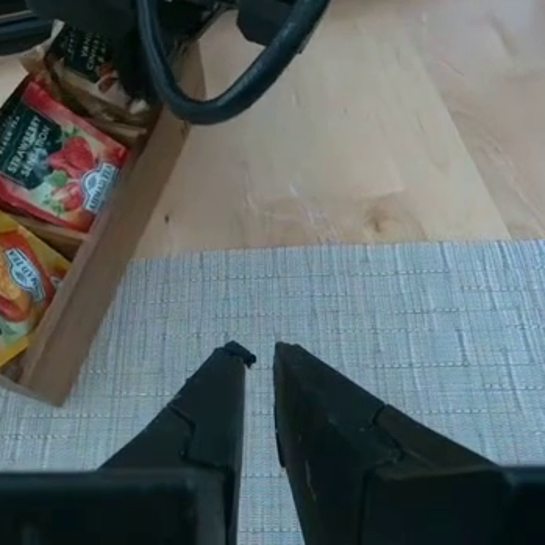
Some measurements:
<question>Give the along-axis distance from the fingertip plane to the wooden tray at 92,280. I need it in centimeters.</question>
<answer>Roughly 16.0 cm.</answer>
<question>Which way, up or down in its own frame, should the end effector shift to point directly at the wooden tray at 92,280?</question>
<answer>Go down.</answer>
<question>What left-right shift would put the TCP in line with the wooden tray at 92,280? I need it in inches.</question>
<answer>Roughly 2.8 in to the left.</answer>
